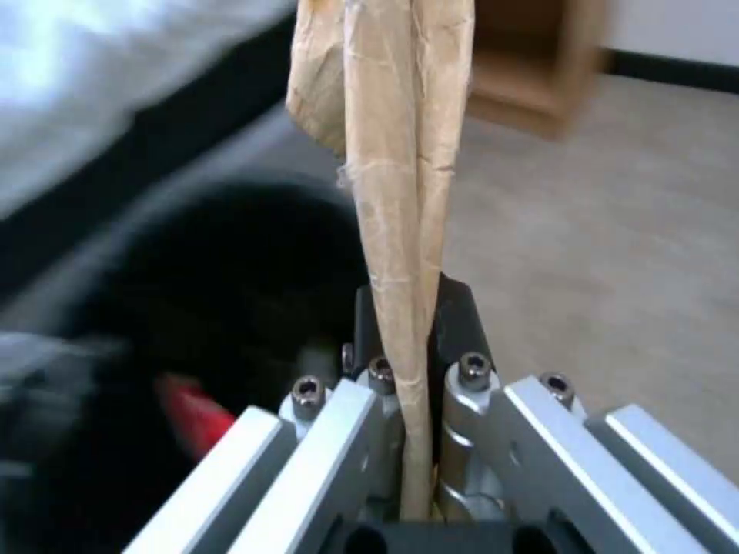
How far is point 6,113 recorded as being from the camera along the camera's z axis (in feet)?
1.438

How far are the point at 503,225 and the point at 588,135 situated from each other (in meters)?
0.324

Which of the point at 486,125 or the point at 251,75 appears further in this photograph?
the point at 486,125

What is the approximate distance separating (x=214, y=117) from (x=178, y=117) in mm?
65

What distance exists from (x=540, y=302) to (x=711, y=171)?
45.7 centimetres

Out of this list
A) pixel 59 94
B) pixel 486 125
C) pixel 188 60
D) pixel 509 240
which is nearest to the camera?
pixel 59 94

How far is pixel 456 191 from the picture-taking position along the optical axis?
32.71 inches

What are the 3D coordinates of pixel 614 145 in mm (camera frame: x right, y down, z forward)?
(557, -225, 841)

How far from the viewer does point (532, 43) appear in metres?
1.025

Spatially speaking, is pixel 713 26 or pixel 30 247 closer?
pixel 30 247

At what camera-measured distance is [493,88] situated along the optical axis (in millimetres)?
933

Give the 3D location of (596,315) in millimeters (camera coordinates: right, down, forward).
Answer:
(372, 47, 609)

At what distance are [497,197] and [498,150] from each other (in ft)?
0.459

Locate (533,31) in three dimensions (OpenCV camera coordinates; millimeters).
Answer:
(467, -526, 1054)

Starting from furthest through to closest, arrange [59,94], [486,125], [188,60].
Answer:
[486,125] > [188,60] > [59,94]

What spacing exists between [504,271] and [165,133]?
0.615 meters

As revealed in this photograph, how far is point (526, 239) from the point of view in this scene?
2.372ft

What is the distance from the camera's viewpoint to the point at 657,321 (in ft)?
1.920

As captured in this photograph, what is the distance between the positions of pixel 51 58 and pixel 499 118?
0.881 m

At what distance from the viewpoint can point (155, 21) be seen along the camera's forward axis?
532 mm

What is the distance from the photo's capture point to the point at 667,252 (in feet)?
2.153

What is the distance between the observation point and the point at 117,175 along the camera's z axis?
0.586 m
